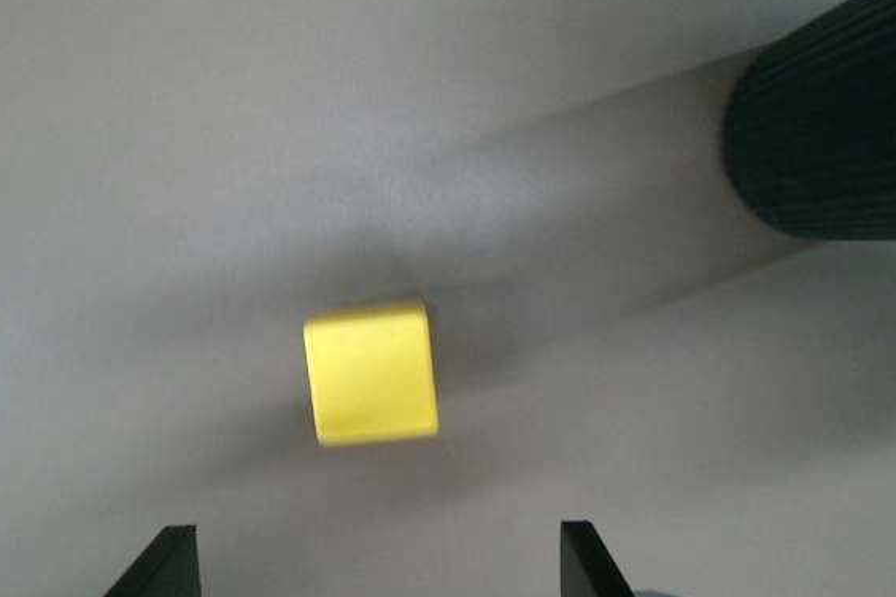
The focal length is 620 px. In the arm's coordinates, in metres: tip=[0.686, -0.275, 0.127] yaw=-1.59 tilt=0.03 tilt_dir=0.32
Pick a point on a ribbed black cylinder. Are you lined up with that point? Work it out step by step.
Ribbed black cylinder: at (830, 116)
Spot straight below the gripper: (393, 438)
Error right in the picture ≈ 0.157 m
Error up in the picture ≈ 0.121 m
Picture right, in the arm's axes = (cos(yaw), sin(yaw)) = (cos(-1.59), sin(-1.59)) = (-0.019, -1.000)
Picture up, in the arm's axes = (-sin(yaw), cos(yaw)) = (1.000, -0.019)
Move = error right * picture right + error up * picture up = 0.157 * (-0.019, -1.000) + 0.121 * (1.000, -0.019) = (0.118, -0.159) m
Goal = tip + move = (0.686, -0.275) + (0.118, -0.159) = (0.804, -0.434) m
Length of the move = sqrt(0.118^2 + (-0.159)^2) = 0.198 m
Lined up (within 0.02 m)? 0.198 >= 0.02, so no
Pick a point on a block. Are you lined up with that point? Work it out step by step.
Block: at (370, 372)
Spot straight below the gripper: (393, 438)
Error right in the picture ≈ -0.008 m
Error up in the picture ≈ 0.028 m
Picture right, in the arm's axes = (cos(yaw), sin(yaw)) = (cos(-1.59), sin(-1.59)) = (-0.019, -1.000)
Picture up, in the arm's axes = (-sin(yaw), cos(yaw)) = (1.000, -0.019)
Move = error right * picture right + error up * picture up = -0.008 * (-0.019, -1.000) + 0.028 * (1.000, -0.019) = (0.028, 0.007) m
Goal = tip + move = (0.686, -0.275) + (0.028, 0.007) = (0.714, -0.268) m
Length of the move = sqrt(0.028^2 + 0.007^2) = 0.029 m
Lined up (within 0.02 m)? 0.029 >= 0.02, so no
